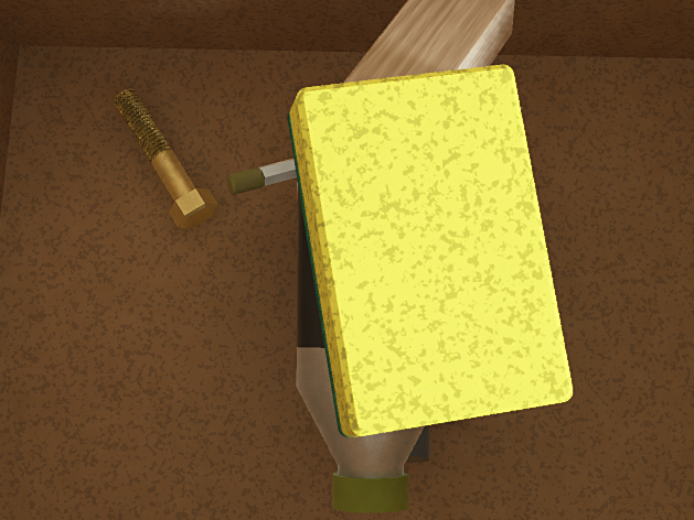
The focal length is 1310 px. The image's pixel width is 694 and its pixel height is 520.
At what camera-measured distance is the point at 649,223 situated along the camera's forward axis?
0.606 meters

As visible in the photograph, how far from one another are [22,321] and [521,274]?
0.280m

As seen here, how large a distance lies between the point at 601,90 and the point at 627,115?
0.017 m

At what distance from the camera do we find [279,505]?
58.1cm

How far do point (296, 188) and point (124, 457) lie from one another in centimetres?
14.8

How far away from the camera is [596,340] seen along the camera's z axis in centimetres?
59.3

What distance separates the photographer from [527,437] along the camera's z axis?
1.914 ft

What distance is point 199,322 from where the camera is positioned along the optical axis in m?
0.604

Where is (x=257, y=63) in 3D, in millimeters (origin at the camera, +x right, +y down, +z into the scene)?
(-44, -96, 636)

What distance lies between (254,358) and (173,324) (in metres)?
0.041

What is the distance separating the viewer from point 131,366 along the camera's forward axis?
0.600m

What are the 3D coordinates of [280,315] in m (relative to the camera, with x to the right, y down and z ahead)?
(-0.031, 0.026, 0.603)

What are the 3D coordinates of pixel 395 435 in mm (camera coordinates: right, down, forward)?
(18, 67, 495)

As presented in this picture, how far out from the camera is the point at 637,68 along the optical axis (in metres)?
0.627

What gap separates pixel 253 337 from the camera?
60.1 cm

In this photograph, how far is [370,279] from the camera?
0.413m
